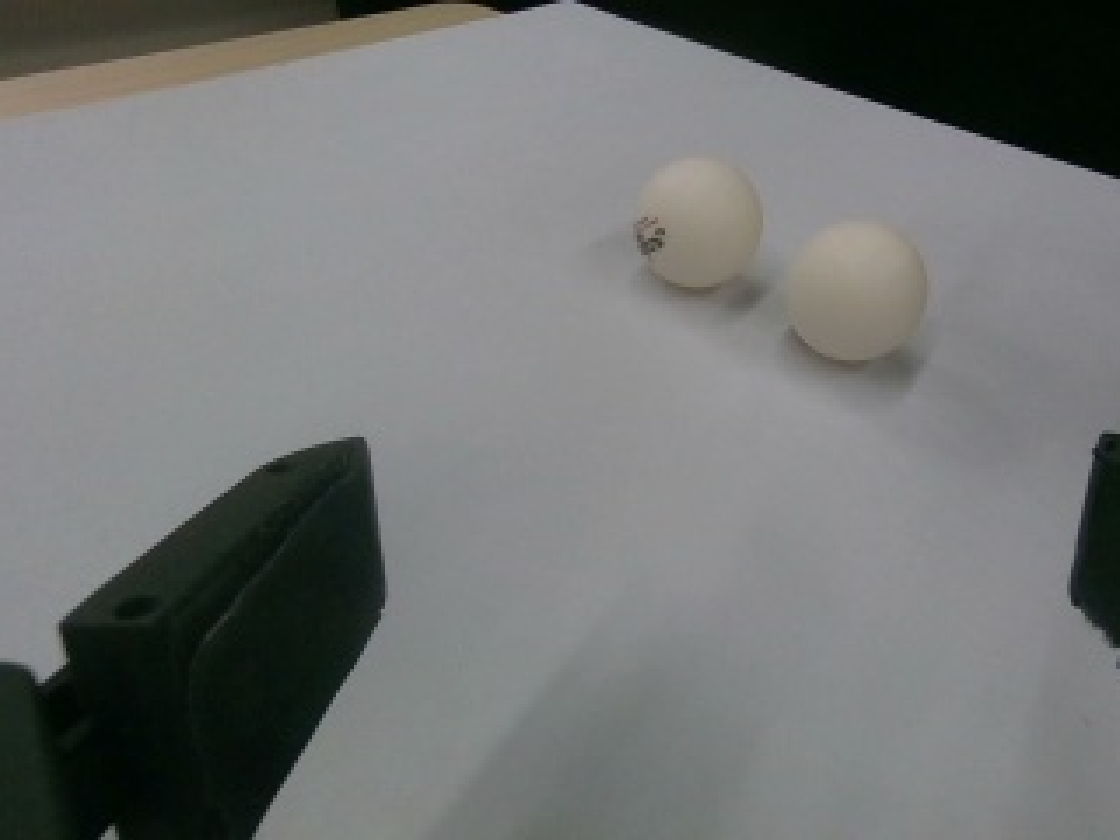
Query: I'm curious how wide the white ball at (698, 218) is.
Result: 3.6 centimeters
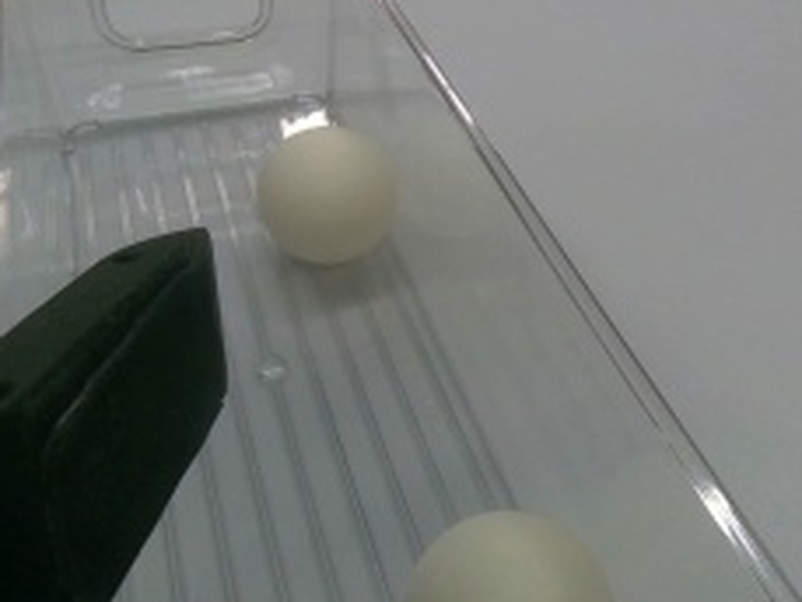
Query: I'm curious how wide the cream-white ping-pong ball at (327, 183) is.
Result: 3.9 centimeters
